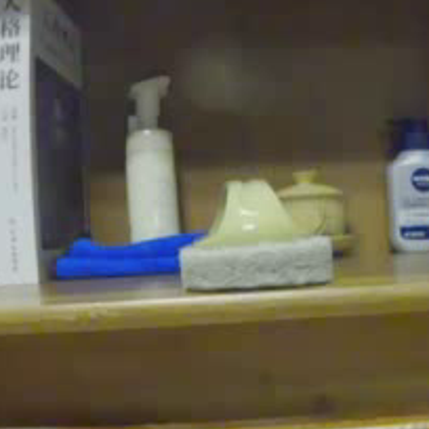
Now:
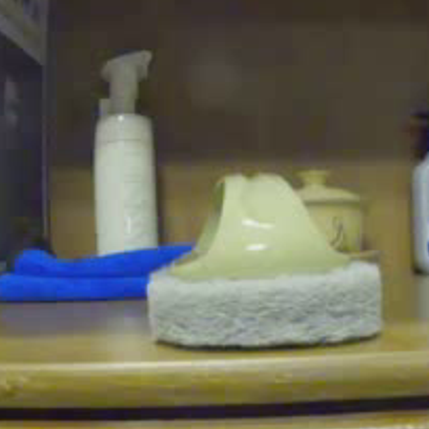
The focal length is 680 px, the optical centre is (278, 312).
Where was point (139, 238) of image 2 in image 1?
[165, 228]
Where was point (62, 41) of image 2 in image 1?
[94, 68]
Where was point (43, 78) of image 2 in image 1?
[81, 100]
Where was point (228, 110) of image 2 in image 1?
[232, 122]
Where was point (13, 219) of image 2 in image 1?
[67, 215]
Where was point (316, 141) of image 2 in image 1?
[306, 147]
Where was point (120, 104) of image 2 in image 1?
[145, 120]
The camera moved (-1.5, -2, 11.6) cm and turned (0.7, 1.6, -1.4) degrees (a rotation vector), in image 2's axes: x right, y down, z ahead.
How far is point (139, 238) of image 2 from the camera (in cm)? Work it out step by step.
Same point in image 1: (165, 228)
Lens distortion: too large to triangulate
Depth ~ 45.8 cm
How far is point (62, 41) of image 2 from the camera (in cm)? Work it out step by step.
Same point in image 1: (94, 68)
Lens distortion: too large to triangulate
Depth ~ 48.4 cm
